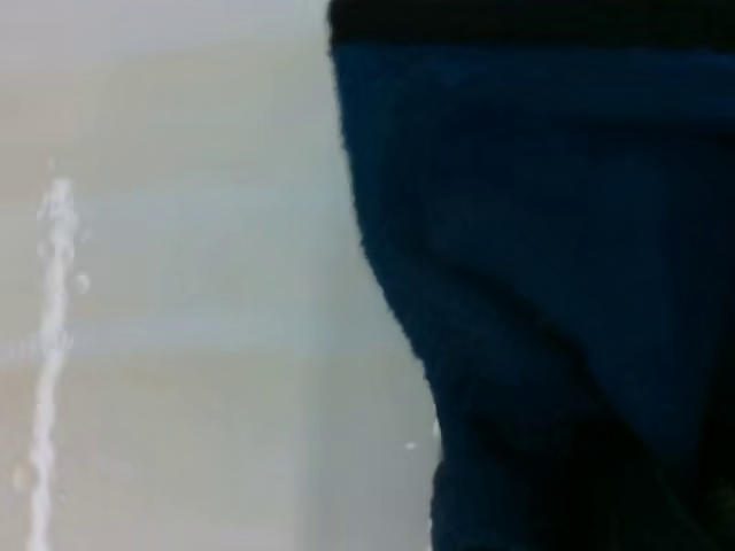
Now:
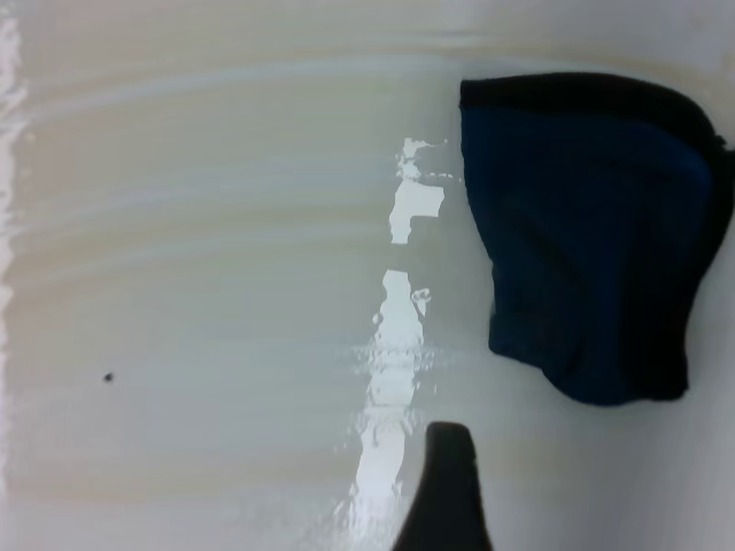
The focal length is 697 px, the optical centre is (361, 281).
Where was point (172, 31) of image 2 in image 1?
out of view
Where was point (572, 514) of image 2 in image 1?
out of view
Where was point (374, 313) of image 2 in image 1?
out of view
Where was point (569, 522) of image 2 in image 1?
out of view
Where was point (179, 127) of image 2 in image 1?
out of view
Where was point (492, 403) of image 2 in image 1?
out of view
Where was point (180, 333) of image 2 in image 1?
out of view
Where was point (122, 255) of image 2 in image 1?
out of view
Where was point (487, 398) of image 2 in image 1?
out of view
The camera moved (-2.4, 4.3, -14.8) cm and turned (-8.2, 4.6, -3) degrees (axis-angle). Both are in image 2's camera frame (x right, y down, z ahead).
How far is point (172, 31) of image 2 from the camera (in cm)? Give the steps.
Match in image 1: out of view, so can't triangulate
Depth by eye ~ 27.1 cm
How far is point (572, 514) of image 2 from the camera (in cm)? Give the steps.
Match in image 1: out of view, so can't triangulate
Depth by eye ~ 30.3 cm
